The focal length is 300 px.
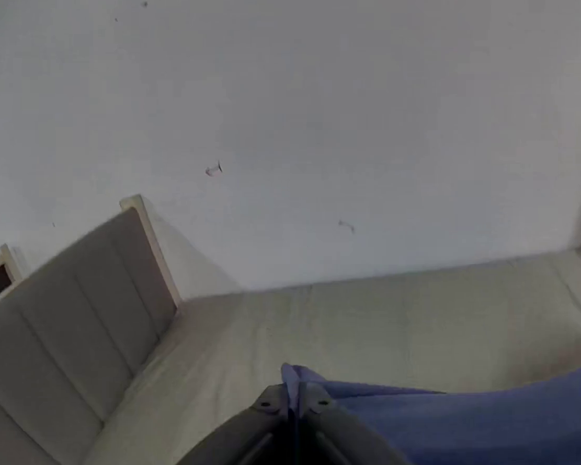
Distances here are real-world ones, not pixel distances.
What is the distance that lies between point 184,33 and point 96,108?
0.354m

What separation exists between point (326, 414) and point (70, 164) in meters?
1.100

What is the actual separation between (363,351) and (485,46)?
83.6 centimetres

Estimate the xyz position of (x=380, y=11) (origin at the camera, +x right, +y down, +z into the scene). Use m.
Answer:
(0.220, -0.557, 0.593)

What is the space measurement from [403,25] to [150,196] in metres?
0.845

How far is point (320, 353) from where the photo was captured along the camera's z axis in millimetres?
604

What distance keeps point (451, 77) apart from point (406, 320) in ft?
2.054

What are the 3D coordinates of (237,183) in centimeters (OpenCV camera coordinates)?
(-14.6, -13.7, 80.5)

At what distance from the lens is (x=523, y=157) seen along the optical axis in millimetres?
677

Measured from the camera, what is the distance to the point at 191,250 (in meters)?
0.898

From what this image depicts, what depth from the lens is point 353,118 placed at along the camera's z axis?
0.710 m

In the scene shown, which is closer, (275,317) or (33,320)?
(33,320)

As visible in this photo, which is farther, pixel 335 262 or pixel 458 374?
pixel 335 262

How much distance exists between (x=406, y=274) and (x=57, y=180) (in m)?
1.213

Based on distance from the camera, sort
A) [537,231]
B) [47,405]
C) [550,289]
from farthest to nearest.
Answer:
[537,231] → [550,289] → [47,405]

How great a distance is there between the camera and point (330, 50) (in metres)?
0.650

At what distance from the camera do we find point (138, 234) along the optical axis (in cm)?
80.0

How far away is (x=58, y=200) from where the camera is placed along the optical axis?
2.873 ft

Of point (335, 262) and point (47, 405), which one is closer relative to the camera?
point (47, 405)

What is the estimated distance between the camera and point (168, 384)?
58.5 centimetres

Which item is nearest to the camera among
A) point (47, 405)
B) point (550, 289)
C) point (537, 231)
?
point (47, 405)

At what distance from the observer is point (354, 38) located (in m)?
0.631

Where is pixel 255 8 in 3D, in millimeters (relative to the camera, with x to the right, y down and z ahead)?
(-87, -573, 620)
